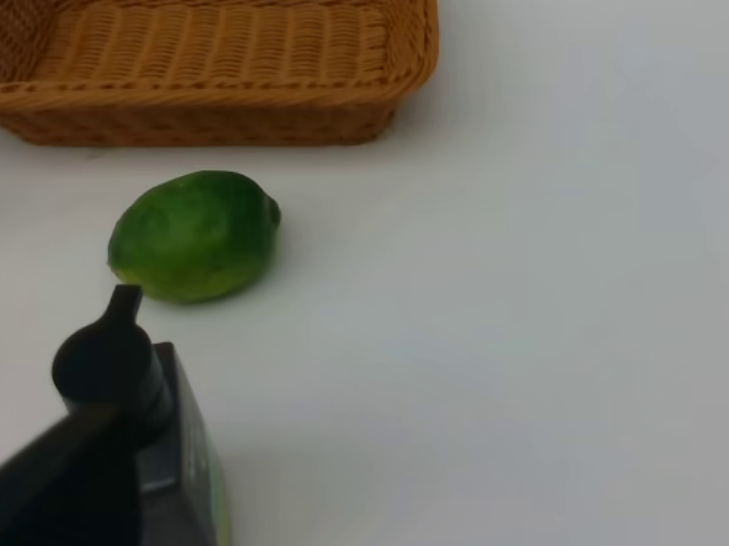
How far are the tips of the gripper jaws from the green fruit? -> The distance from the fingertips to the green fruit is 341mm.
